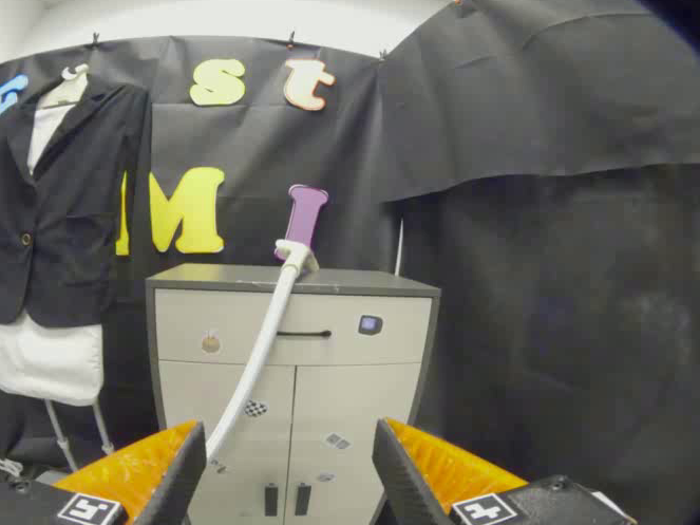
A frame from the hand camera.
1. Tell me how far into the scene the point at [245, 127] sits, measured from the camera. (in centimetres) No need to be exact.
about 105 centimeters
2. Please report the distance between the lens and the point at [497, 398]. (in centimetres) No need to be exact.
about 68 centimeters
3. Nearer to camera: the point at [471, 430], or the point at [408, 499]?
the point at [408, 499]
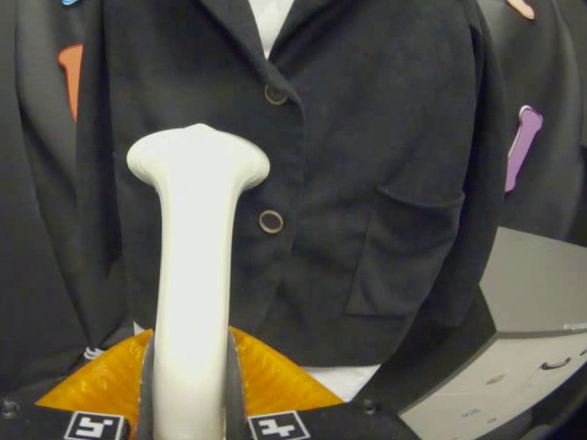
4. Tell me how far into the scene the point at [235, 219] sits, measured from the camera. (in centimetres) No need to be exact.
about 28 centimeters
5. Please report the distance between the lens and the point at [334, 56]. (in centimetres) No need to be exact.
about 23 centimeters
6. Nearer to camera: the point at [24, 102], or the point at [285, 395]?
the point at [285, 395]
